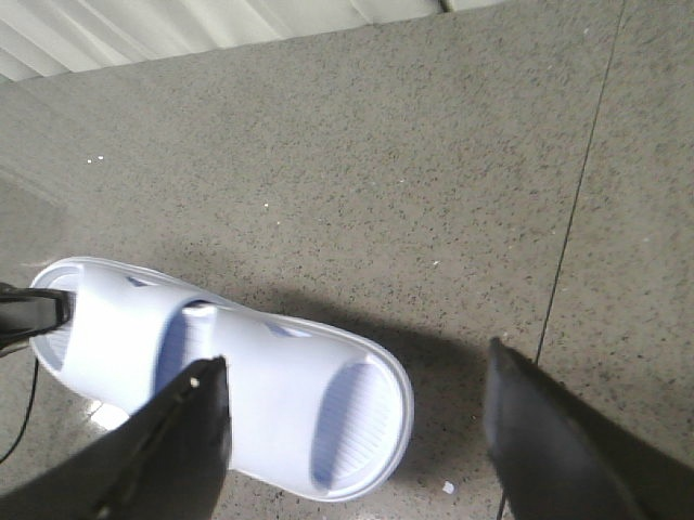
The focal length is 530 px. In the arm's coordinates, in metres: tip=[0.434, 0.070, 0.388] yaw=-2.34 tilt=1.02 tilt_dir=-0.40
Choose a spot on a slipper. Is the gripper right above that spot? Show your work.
Slipper: pixel (321, 401)
Spot straight below the gripper: (596, 512)
Error right in the picture ≈ -0.105 m
Error up in the picture ≈ 0.050 m
Picture right, in the arm's axes = (cos(yaw), sin(yaw)) = (cos(-2.34), sin(-2.34)) = (-0.696, -0.718)
Picture up, in the arm's axes = (-sin(yaw), cos(yaw)) = (0.718, -0.696)
Move = error right * picture right + error up * picture up = -0.105 * (-0.696, -0.718) + 0.050 * (0.718, -0.696) = (0.109, 0.041) m
Target = tip + move = (0.434, 0.070) + (0.109, 0.041) = (0.543, 0.111) m
Length of the move = sqrt(0.109^2 + 0.041^2) = 0.116 m
Lined up (within 0.02 m)? 0.116 >= 0.02, so no
